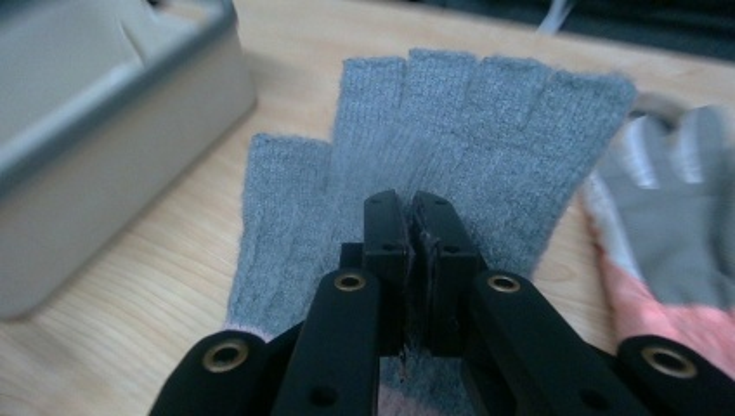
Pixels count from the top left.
<question>Of the grey fingerless glove at 468,130 and the grey-and-pink work glove at 668,252, which has the smaller depth?</question>
<answer>grey fingerless glove</answer>
<question>Let me know the depth of point 578,155. Give it in centimeters.</question>
<answer>11.0</answer>
<question>From where this photo was taken, how far away is point 664,266? Give it in centimeters.</question>
<answer>18.1</answer>
<question>From where the camera sits, does point 626,30 lie nearer than point 274,104? Reply YES or NO.</question>
<answer>NO</answer>
<question>Less than 30 cm between the lens and point 583,297? Reply YES or NO.</question>
<answer>YES</answer>
